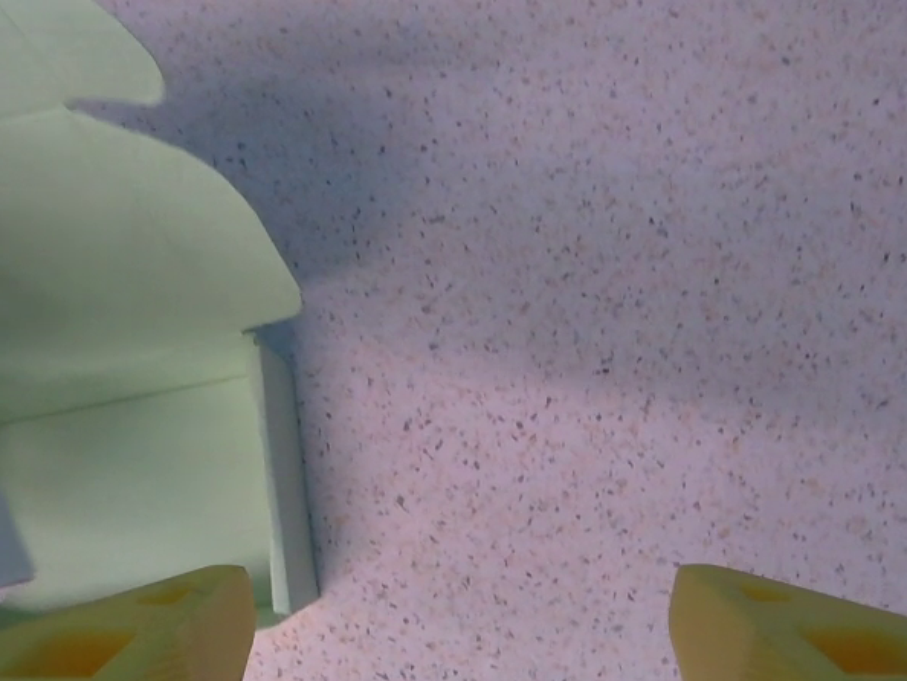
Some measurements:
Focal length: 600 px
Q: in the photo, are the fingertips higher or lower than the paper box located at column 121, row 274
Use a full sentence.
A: The fingertips are lower in the photo.
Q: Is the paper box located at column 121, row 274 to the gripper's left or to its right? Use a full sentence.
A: To line up with the paper box located at column 121, row 274, the gripper must shift left.
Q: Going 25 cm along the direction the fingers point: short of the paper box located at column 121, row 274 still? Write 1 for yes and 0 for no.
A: 0
